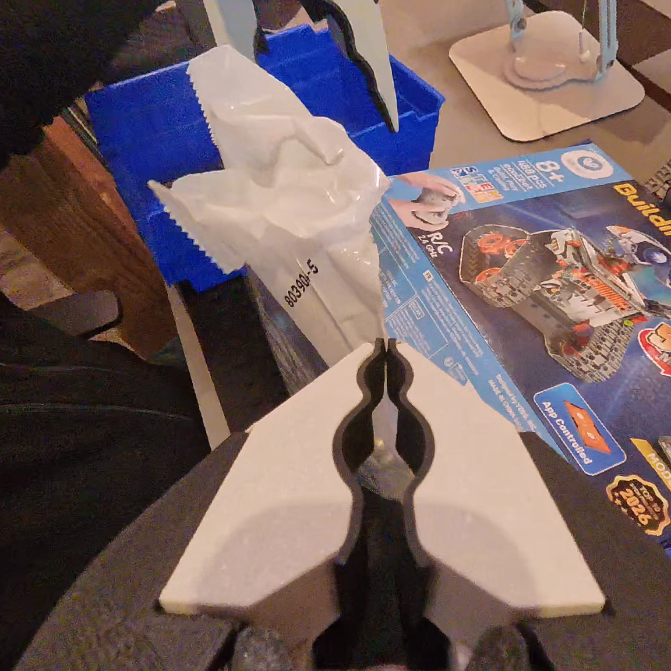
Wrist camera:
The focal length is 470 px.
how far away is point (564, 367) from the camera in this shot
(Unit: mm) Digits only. 261
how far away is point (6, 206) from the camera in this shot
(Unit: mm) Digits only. 894
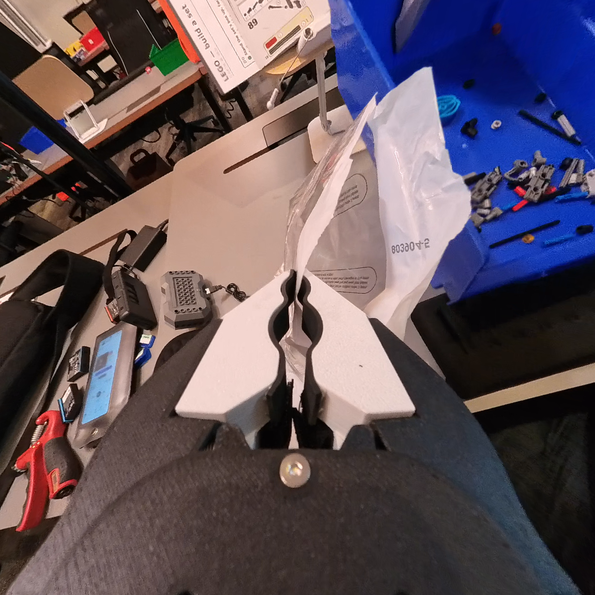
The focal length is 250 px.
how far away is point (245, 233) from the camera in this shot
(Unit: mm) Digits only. 462
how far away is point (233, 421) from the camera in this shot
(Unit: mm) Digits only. 63
